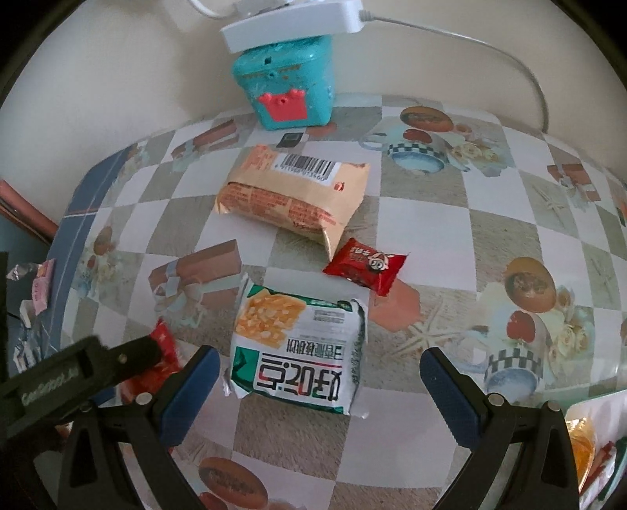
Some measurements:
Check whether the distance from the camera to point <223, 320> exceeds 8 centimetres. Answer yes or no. Yes
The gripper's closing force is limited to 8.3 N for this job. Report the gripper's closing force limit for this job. 8.3 N
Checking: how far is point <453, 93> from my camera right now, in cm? 17.4 centimetres
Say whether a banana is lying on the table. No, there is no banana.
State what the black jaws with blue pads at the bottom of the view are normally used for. They are used for gripping and picking up objects.
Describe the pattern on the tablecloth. It has a checkered pattern of white and grey squares decorated with printed pictures such as cups and flowers.
